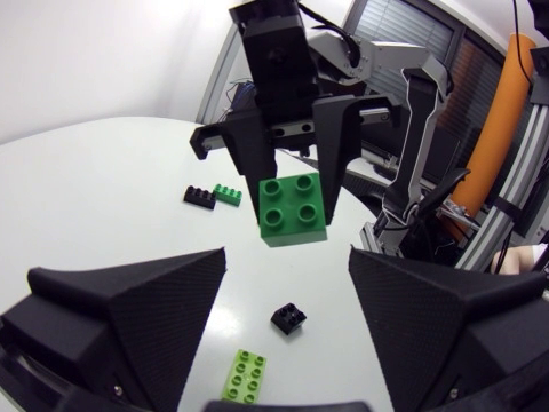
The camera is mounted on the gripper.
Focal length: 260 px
In the actual world, the green brick at pixel column 293, row 211 is how far from pixel column 375, row 184?
[A] 3377 millimetres [B] 2280 millimetres [C] 5001 millimetres [D] 1539 millimetres
Answer: D
In the actual world, pixel column 496, row 82 is how far from pixel column 239, row 222?
[A] 3746 millimetres [B] 957 millimetres [C] 1893 millimetres
Answer: A
In the actual world, pixel column 374, row 163 is how far from pixel column 351, row 30?
[A] 888 millimetres [B] 1642 millimetres [C] 3036 millimetres
Answer: B
In the actual world, pixel column 353, row 325 is how far from pixel column 324, row 252?
[A] 187 millimetres [B] 1910 millimetres [C] 880 millimetres [D] 405 millimetres
Answer: A
What distance separates the green brick at pixel column 293, row 211 from the camera?
[A] 124 millimetres [B] 229 millimetres
Answer: A
camera to pixel column 239, row 222 distance pls
[A] 925 millimetres [B] 500 millimetres
Answer: B
Checking: how far is pixel column 374, row 163 from my camera right now?
[A] 612 millimetres [B] 1849 millimetres [C] 352 millimetres [D] 1064 millimetres
Answer: B
From the camera's viewpoint, is pixel column 351, row 30 closer in than pixel column 375, row 184?
[A] No [B] Yes
Answer: A
